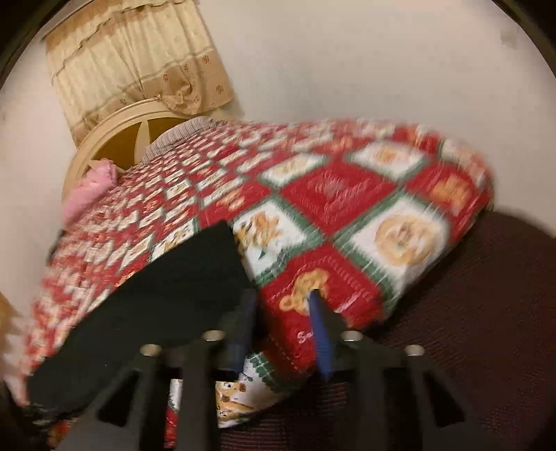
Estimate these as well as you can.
In camera coordinates, the point at x=424, y=182 has a depth of 0.180 metres.
In camera coordinates, the point at x=354, y=251 has a depth of 0.153 metres.
In camera coordinates, the point at x=236, y=102 has a depth of 1.630 metres.
In camera coordinates, the point at x=358, y=165 has a depth of 0.231 metres.
